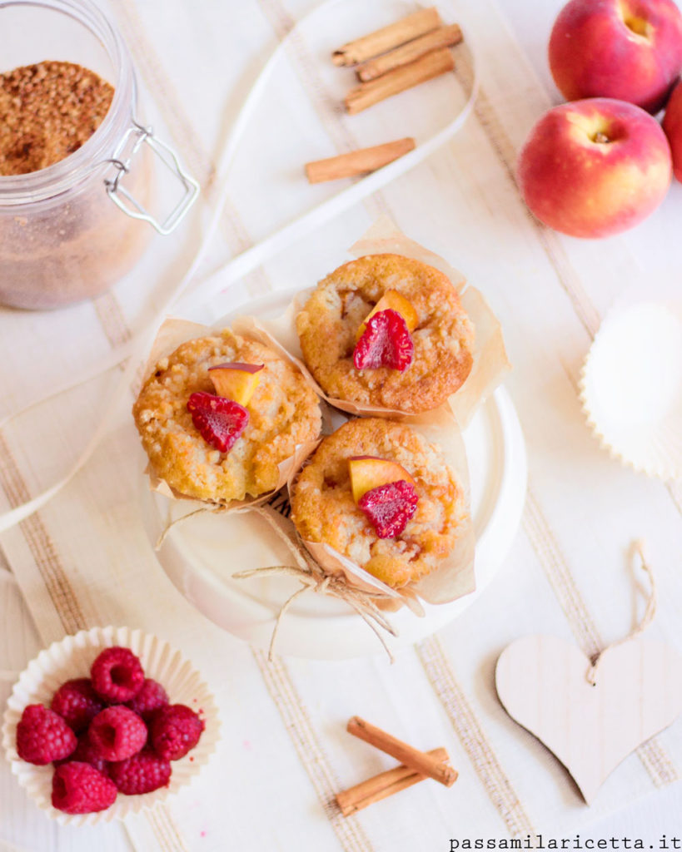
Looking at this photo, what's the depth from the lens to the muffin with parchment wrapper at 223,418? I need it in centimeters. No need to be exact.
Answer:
about 49 centimeters
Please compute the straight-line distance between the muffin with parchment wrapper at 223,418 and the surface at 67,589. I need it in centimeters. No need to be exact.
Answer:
about 17 centimeters
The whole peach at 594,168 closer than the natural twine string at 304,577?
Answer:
no
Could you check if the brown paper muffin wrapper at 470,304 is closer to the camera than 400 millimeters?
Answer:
no
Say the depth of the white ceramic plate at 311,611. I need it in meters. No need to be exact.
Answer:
about 0.53 meters
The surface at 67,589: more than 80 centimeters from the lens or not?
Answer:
no
